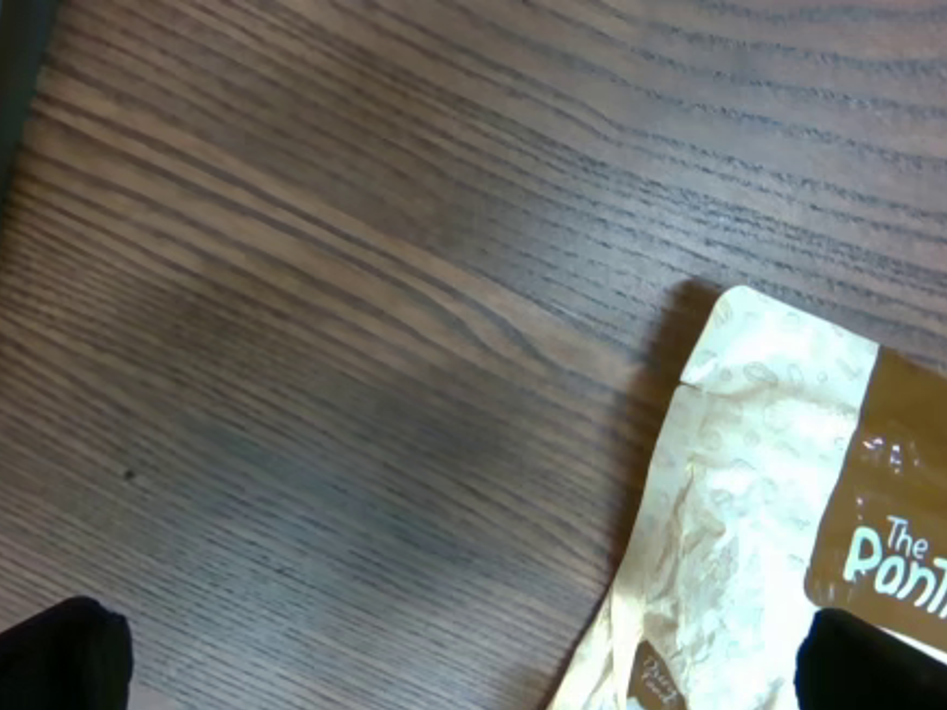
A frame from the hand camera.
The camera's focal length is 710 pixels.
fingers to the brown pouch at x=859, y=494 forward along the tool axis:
2.9 in.
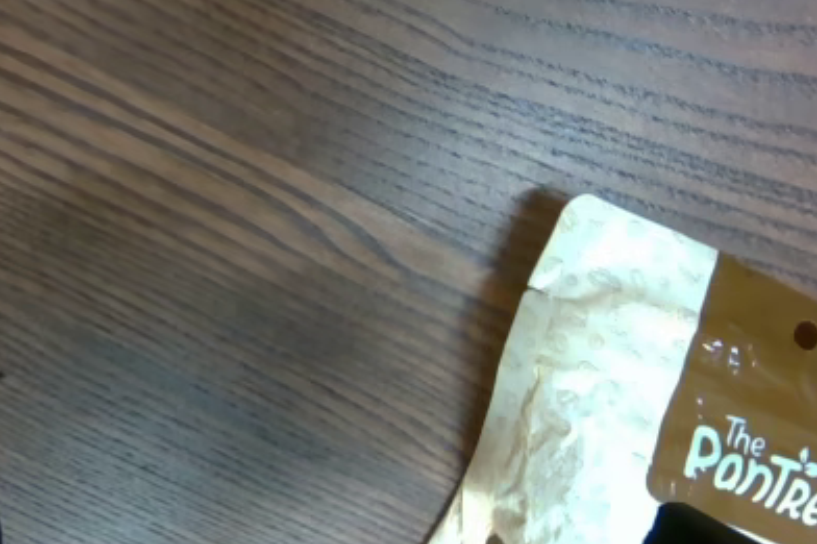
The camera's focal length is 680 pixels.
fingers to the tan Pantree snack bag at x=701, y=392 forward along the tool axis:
2.9 in.
